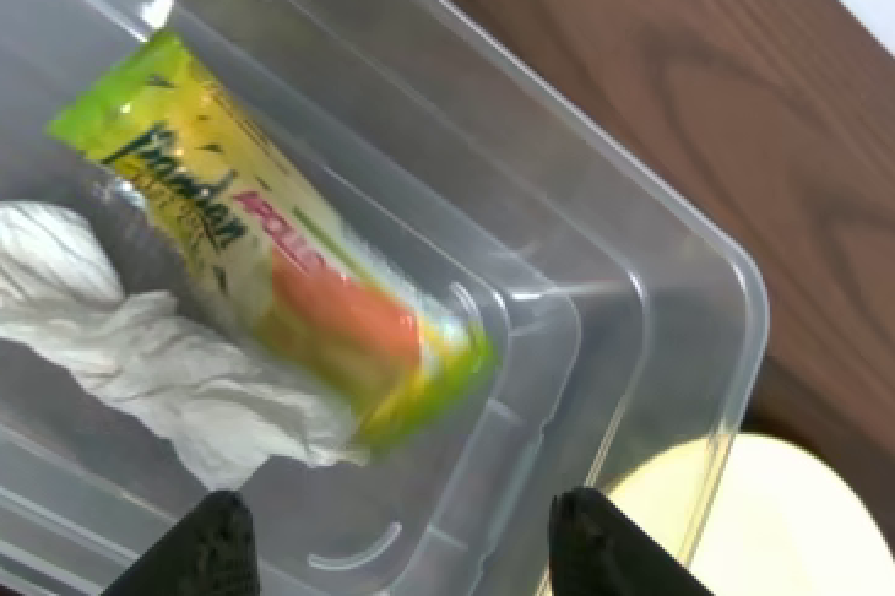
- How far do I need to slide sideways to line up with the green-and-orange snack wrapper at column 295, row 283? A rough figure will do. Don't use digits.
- left by three centimetres
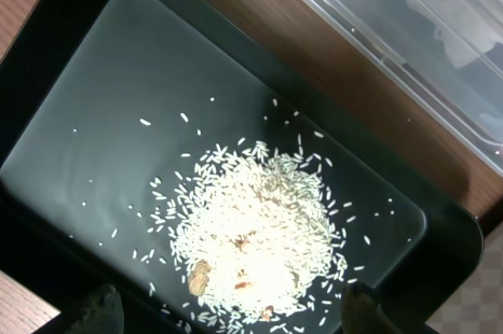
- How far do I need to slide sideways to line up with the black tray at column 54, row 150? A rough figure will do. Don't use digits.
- left by eleven centimetres
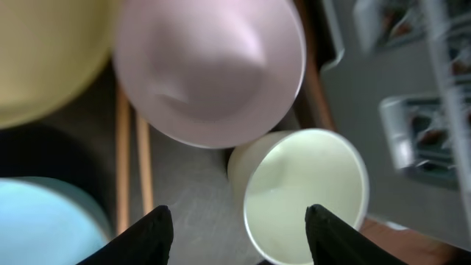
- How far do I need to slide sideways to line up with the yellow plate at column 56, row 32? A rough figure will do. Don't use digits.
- left by thirteen centimetres
